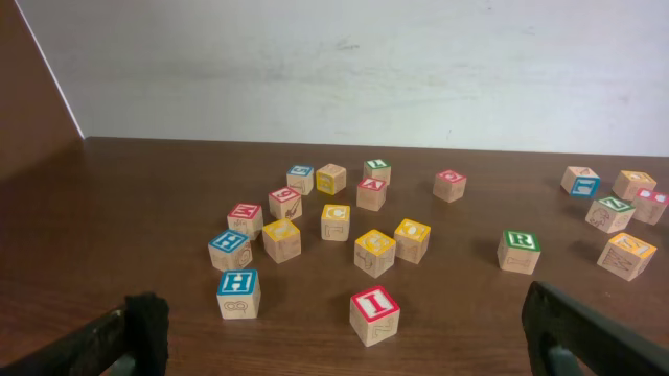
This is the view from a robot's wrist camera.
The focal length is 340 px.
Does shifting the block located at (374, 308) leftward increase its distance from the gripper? No.
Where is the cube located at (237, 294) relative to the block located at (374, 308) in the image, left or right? left
